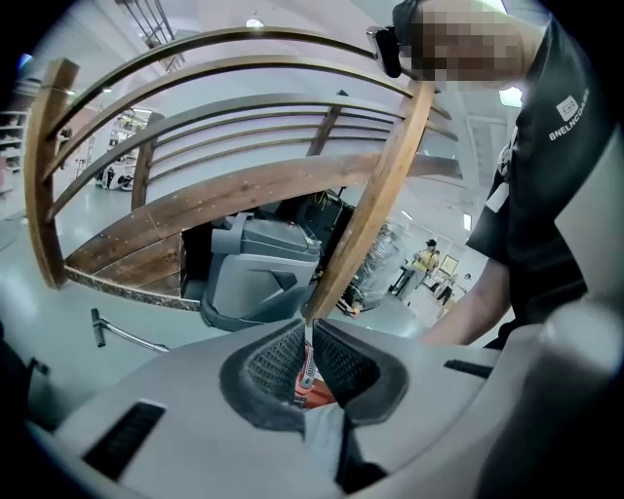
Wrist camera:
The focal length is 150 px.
<question>Checking: how far is pixel (175,281) from my camera right now (m)?</question>
<answer>0.702 m.</answer>
<question>4 m: is pixel (339,219) farther than that from the camera? Return a boolean.</question>
<answer>False</answer>
<question>Which is more close to camera, pixel (406,277) or pixel (182,230)?</question>
<answer>Pixel (182,230).</answer>
<question>distance camera pixel (304,150)
I need it in m.</question>
<answer>1.990 m.</answer>
<question>What's the camera depth reading for pixel (195,311) (m)?</question>
<answer>0.834 m.</answer>
<question>How far back from the lens is pixel (213,199) (m)?</question>
<answer>0.617 m.</answer>
<question>Find the distance between pixel (406,277) and pixel (195,311). I need it in m.</question>
<answer>3.455 m.</answer>
